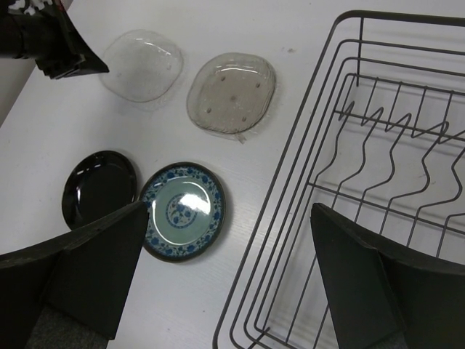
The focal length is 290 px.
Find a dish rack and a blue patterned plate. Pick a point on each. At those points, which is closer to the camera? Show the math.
Dish rack: at (373, 150), depth ~ 38.4 cm
Blue patterned plate: at (183, 196), depth ~ 44.6 cm
Depths: 38.4 < 44.6
Answer: dish rack
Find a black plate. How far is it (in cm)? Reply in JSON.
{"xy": [100, 187], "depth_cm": 49.6}
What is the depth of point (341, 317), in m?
0.10
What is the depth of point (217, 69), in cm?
49.7
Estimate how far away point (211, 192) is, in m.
0.43
